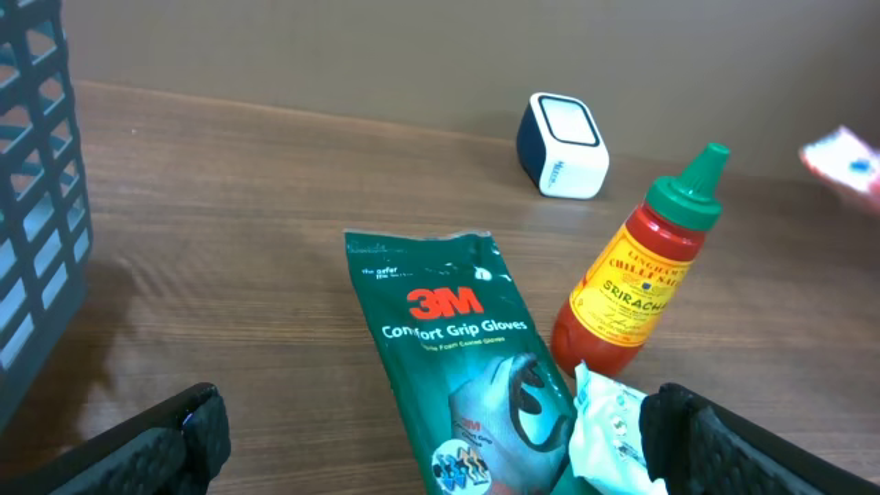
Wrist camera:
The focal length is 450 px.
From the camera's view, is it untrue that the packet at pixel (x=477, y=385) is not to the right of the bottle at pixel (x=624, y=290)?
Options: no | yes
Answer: no
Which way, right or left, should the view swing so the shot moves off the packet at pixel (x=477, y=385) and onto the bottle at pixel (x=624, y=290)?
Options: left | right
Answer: right
